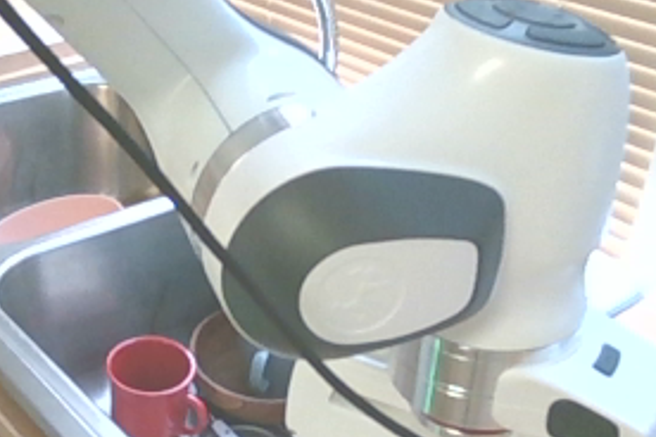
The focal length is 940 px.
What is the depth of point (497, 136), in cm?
34.0
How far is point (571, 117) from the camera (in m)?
0.340
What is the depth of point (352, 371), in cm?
48.1
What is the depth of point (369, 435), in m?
0.500
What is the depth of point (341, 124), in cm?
34.1
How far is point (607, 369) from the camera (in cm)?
41.3
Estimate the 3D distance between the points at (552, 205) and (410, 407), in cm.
14.9
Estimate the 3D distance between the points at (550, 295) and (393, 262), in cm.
9.0
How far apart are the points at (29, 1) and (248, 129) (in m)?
0.104
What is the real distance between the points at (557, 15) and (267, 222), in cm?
13.7
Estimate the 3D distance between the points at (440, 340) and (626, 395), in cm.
8.3
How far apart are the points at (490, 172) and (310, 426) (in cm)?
21.2
